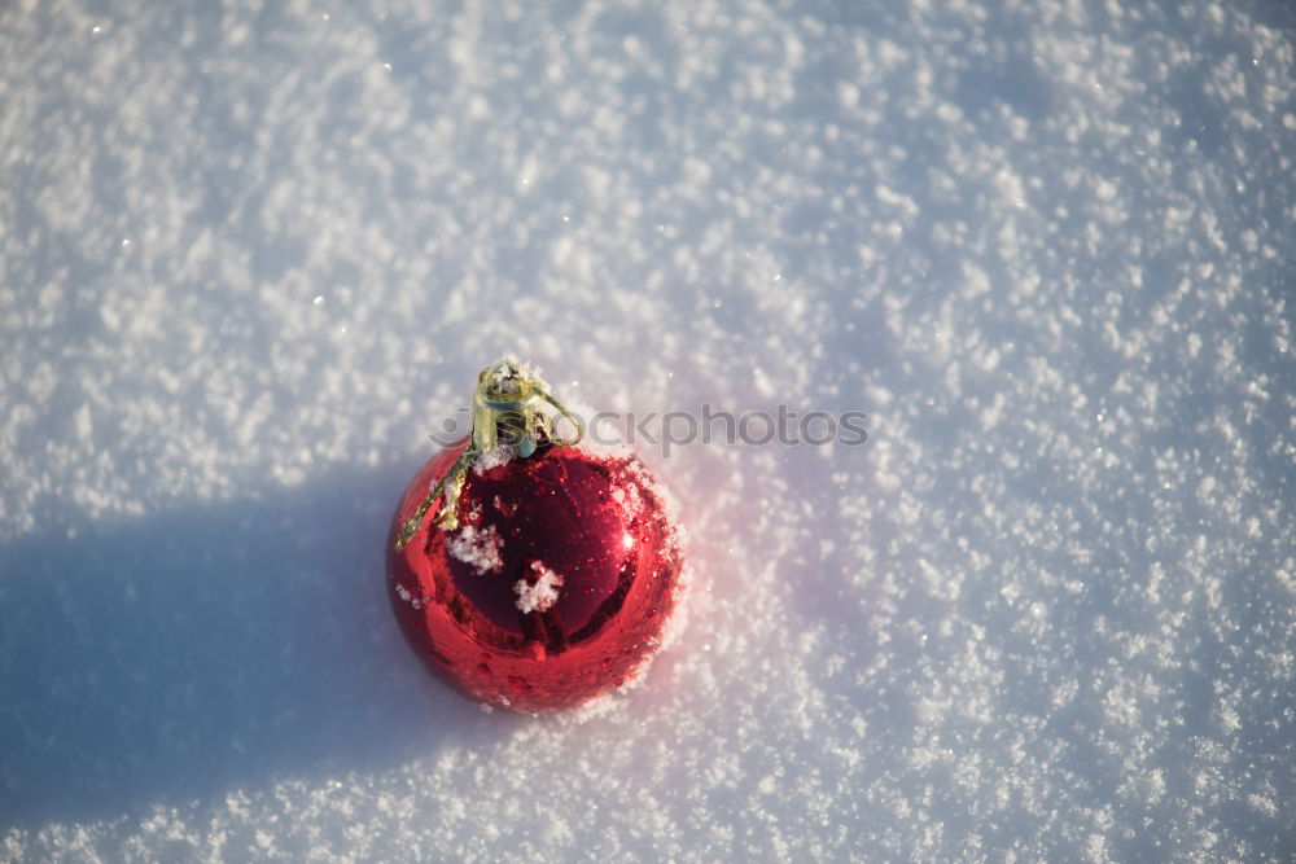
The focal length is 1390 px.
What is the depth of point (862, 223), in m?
0.340
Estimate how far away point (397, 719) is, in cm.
32.7
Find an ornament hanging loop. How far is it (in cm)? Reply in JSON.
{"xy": [497, 428], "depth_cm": 27.2}
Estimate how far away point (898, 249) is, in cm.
33.9
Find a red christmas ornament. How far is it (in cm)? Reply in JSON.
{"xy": [530, 557], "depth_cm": 27.7}
